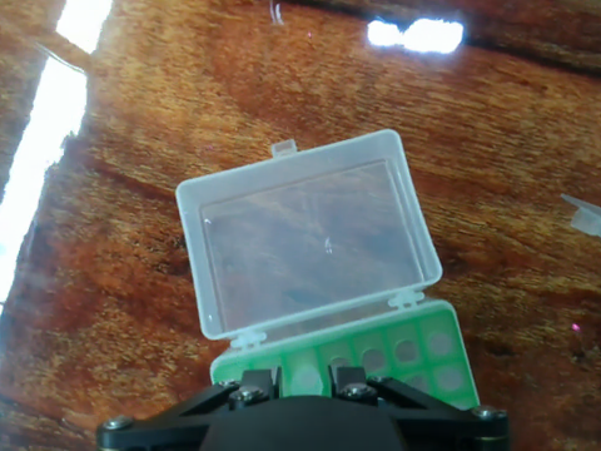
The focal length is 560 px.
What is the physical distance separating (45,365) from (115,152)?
0.529 feet

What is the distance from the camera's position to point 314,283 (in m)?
0.37

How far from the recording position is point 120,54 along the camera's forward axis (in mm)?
416

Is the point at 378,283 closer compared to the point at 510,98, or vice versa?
the point at 378,283

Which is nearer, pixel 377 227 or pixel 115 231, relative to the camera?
pixel 377 227

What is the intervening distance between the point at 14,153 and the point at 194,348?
19.3 cm

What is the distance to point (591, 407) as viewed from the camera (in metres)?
0.40

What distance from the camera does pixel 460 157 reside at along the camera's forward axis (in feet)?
1.34

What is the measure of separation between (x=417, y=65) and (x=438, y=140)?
57 mm

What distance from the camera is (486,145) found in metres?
0.41

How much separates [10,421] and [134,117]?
0.775 ft

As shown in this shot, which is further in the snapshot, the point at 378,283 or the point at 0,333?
the point at 0,333

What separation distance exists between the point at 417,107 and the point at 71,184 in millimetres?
258

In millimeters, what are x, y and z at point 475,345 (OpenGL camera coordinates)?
(126, -86, -407)

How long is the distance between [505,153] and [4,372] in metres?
0.40

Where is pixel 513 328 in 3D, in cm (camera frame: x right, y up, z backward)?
(15.4, -7.4, -40.6)

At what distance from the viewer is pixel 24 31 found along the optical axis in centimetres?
41.8

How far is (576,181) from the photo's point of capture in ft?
1.33

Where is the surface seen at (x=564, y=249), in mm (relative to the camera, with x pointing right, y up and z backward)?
(190, -18, -406)

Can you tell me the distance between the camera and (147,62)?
41.6 cm

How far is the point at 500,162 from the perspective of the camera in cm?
40.8
